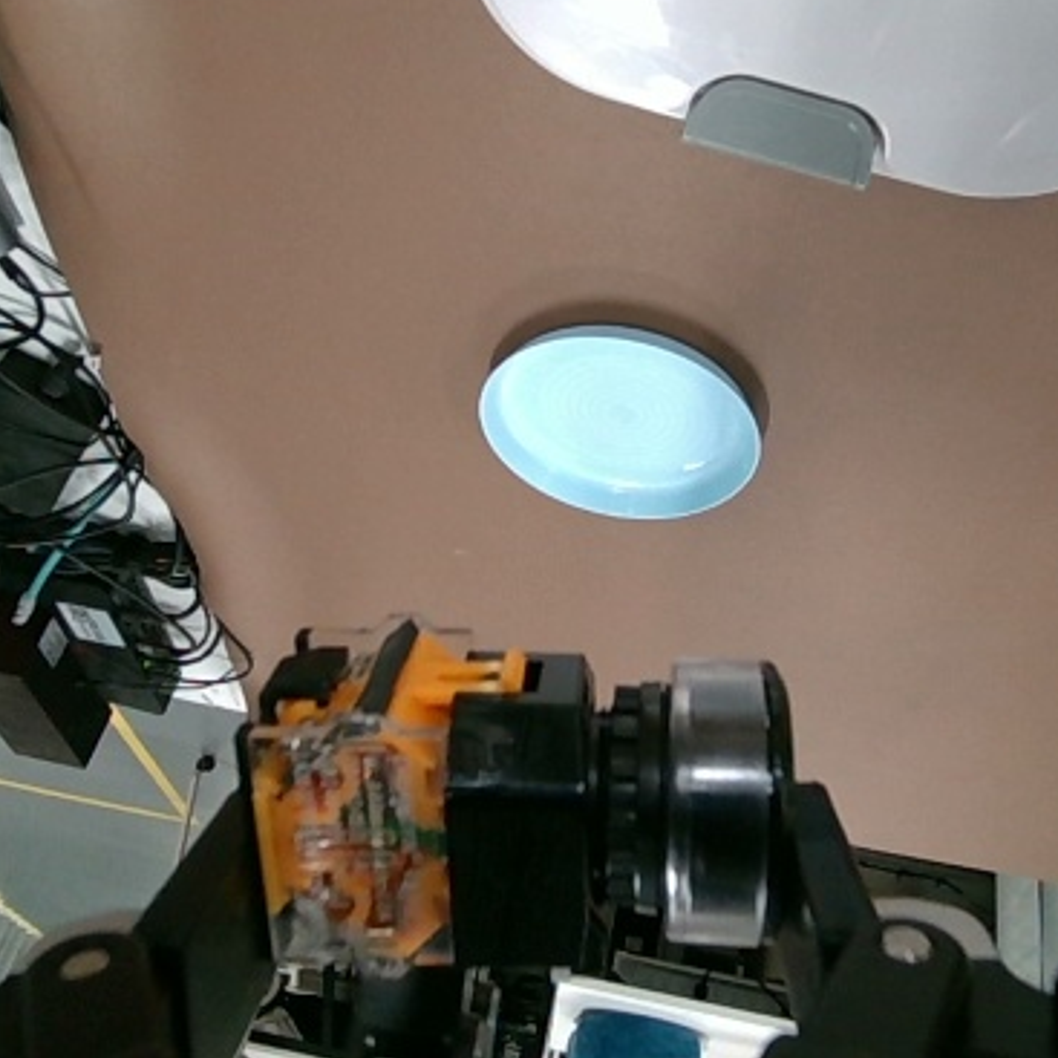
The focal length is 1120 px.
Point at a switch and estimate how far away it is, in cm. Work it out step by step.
Pixel: (364, 834)
Opposite edges: (319, 965), (407, 624)
Apparent span = √((407 − 319)² + (965 − 624)²) = 352 px
Physical span ≈ 4.4 cm
Distance from the camera = focal length × physical span / apparent span = 1120 × 4.4 / 352 = 14.0 cm
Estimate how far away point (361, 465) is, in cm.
84.6
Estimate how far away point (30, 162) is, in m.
0.663
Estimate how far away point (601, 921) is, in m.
0.142
